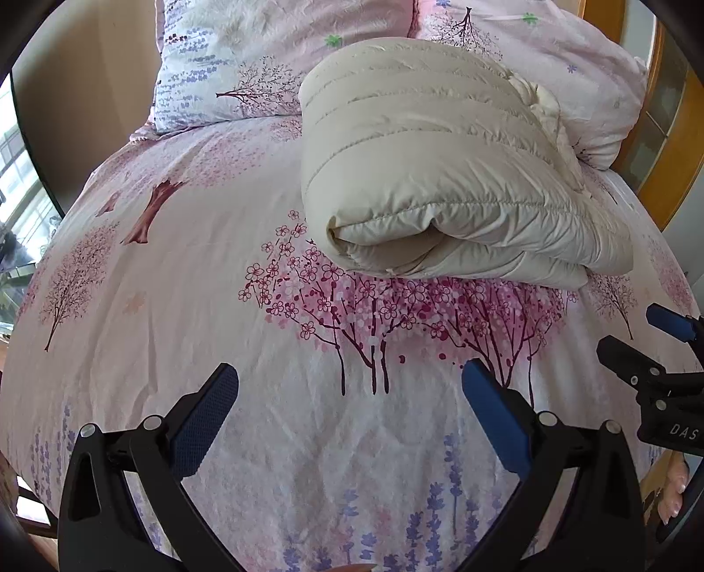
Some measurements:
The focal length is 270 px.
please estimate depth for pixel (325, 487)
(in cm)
11.8 cm

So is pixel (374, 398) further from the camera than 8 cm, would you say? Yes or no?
yes

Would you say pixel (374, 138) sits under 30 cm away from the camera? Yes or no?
yes

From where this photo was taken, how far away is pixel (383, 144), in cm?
12.3 cm

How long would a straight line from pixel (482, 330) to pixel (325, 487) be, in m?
0.143 m

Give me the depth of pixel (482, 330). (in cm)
17.4 cm

